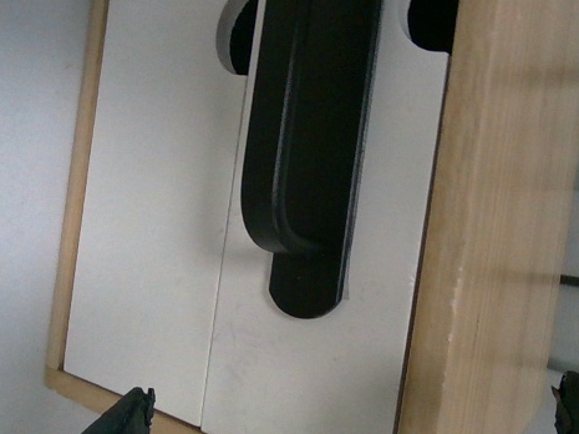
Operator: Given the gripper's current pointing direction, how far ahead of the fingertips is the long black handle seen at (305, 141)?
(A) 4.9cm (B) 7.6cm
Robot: B
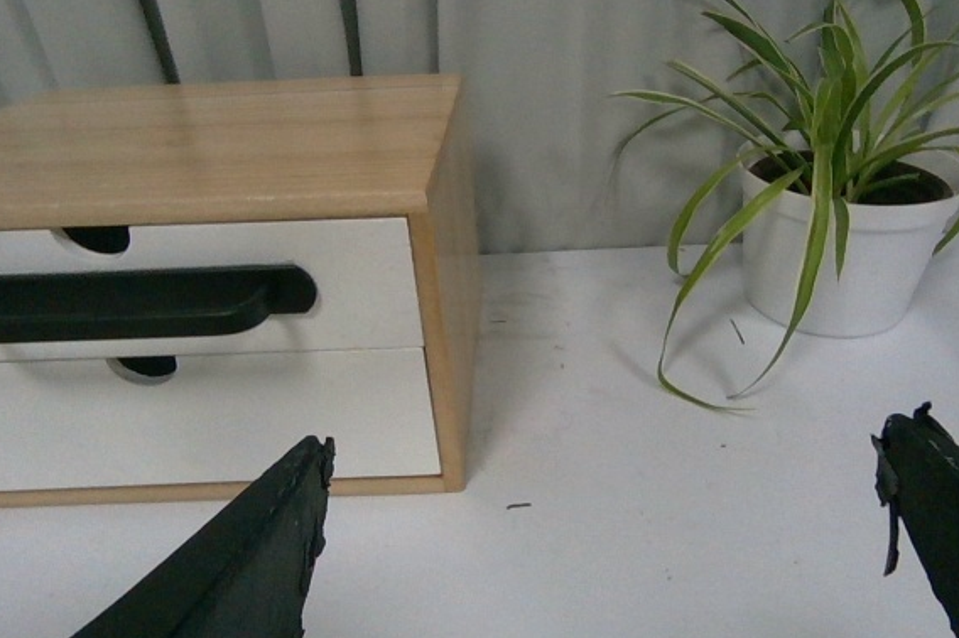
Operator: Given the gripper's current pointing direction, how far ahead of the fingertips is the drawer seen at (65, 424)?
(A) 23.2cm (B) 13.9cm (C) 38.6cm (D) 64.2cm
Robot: A
